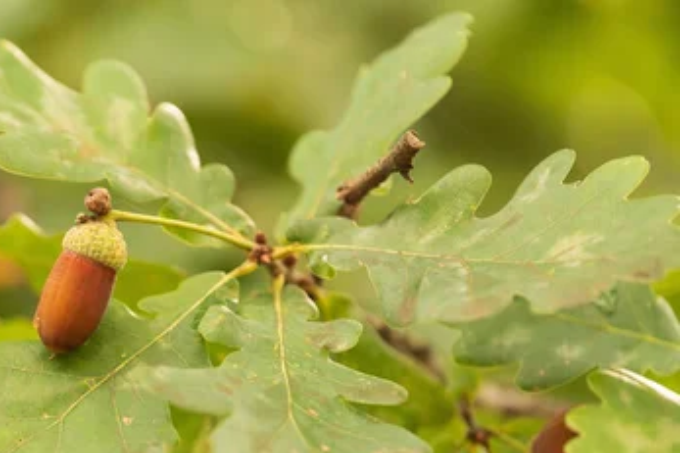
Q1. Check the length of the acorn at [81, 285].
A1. Roughly 26 mm.

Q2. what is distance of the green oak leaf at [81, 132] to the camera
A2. Approximately 433 mm.

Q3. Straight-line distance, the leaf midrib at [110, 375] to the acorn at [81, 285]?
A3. 17 mm

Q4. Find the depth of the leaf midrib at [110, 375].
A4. That's 391 mm.

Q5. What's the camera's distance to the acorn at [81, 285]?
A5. 392 mm.

